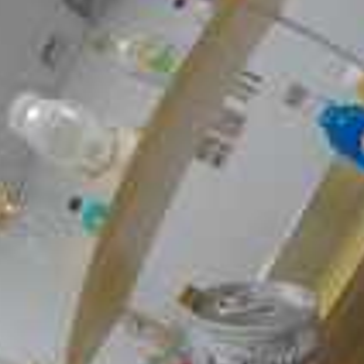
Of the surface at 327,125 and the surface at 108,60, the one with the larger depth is the surface at 108,60.
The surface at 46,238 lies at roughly 0.8 feet from the camera.
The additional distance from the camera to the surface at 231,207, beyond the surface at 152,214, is 5.6 feet.
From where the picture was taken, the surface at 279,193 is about 6.4 feet away.
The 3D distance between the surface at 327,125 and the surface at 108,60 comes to 7.4 feet.
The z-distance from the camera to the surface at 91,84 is 7.1 feet.
